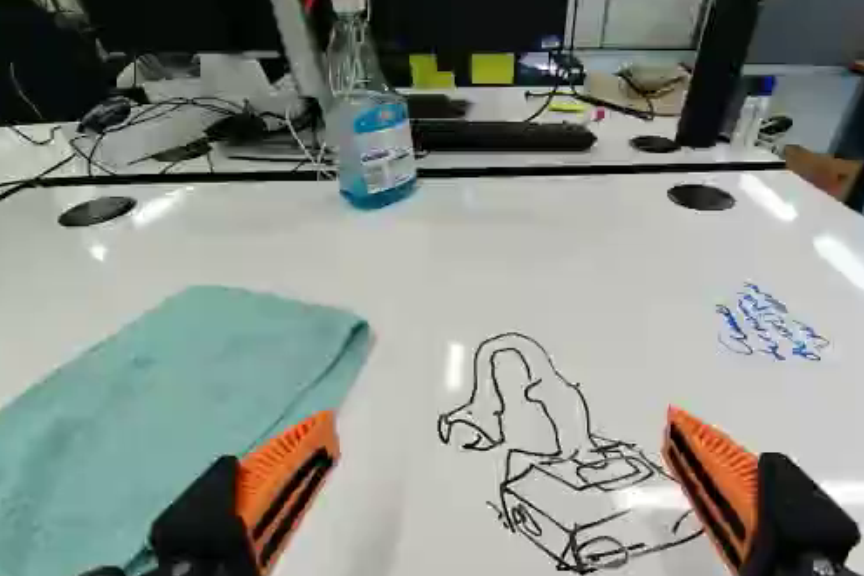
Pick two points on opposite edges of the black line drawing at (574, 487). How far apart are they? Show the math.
Actual span ≈ 15.4 cm
Opposite edges: (473, 386), (643, 556)
Span in the image = √((643 − 473)² + (556 − 386)²) = 240 px
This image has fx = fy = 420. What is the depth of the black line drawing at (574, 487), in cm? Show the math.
Depth = focal length × actual span / span in the image = 420 × 15.4 / 240 = 26.9 cm
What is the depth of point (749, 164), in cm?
68.1
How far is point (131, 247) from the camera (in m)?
0.476
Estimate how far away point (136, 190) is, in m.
0.603
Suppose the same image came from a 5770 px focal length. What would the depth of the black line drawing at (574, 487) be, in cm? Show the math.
Depth = focal length × actual span / span in the image = 5770 × 15.4 / 240 = 370.2 cm
